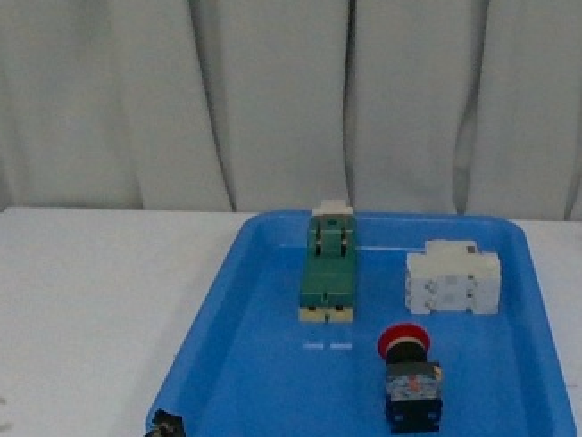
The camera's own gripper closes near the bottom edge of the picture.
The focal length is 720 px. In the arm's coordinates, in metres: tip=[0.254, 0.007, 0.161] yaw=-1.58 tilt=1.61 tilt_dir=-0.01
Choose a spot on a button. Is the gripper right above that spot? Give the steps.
Button: pixel (411, 373)
Where the gripper would land: below the image
Error right in the image ≈ 0.003 m
Error up in the image ≈ 0.311 m
Image right, in the arm's axes = (cos(yaw), sin(yaw)) = (cos(-1.58), sin(-1.58)) = (-0.009, -1.000)
Image up, in the arm's axes = (-sin(yaw), cos(yaw)) = (1.000, -0.009)
Move = error right · image right + error up · image up = 0.003 · (-0.009, -1.000) + 0.311 · (1.000, -0.009) = (0.311, -0.006) m
New position = tip + move = (0.254, 0.007) + (0.311, -0.006) = (0.565, 0.001) m
Length of the move = √(0.311² + (-0.006)²) = 0.311 m
Lined up (within 0.02 m)? 0.311 ≥ 0.02, so no
